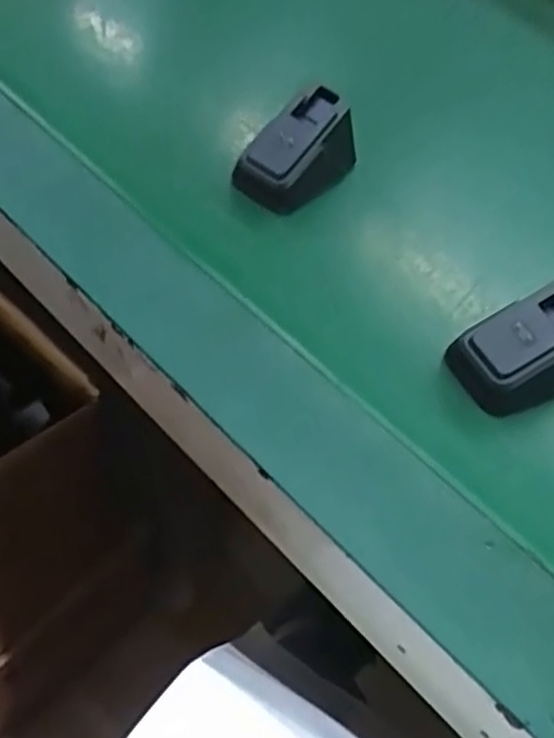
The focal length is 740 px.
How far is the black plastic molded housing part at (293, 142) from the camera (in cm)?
39.7
